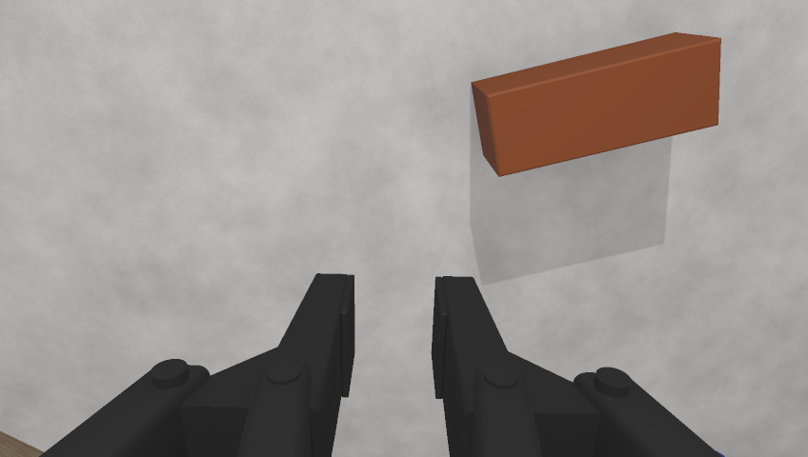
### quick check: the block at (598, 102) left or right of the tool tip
Right

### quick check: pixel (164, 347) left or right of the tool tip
Left

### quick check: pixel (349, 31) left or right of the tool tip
Left

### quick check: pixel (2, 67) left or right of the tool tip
Left

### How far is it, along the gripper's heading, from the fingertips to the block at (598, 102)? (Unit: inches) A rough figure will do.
About 8 inches

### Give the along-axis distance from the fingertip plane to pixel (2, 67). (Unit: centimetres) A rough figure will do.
About 22 centimetres

